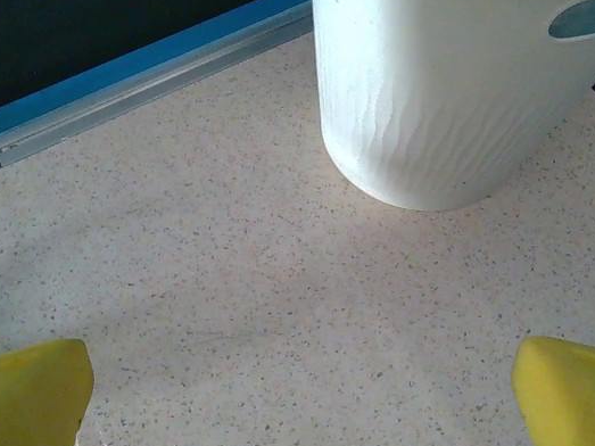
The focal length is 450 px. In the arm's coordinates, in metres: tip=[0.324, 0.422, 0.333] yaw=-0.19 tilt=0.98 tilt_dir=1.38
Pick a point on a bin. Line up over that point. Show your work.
Bin: at (447, 73)
Going straight down, the gripper lands at: (302, 428)
Error right in the image ≈ 0.092 m
Error up in the image ≈ 0.184 m
Image right, in the arm's axes = (cos(yaw), sin(yaw)) = (cos(-0.19), sin(-0.19)) = (0.982, -0.189)
Image up, in the arm's axes = (-sin(yaw), cos(yaw)) = (0.189, 0.982)
Move = error right · image right + error up · image up = 0.092 · (0.982, -0.189) + 0.184 · (0.189, 0.982) = (0.125, 0.163) m
Goal = tip + move = (0.324, 0.422) + (0.125, 0.163) = (0.449, 0.585) m
Length of the move = √(0.125² + 0.163²) = 0.205 m
Lined up to begin with (within 0.02 m)? 0.205 ≥ 0.02, so no
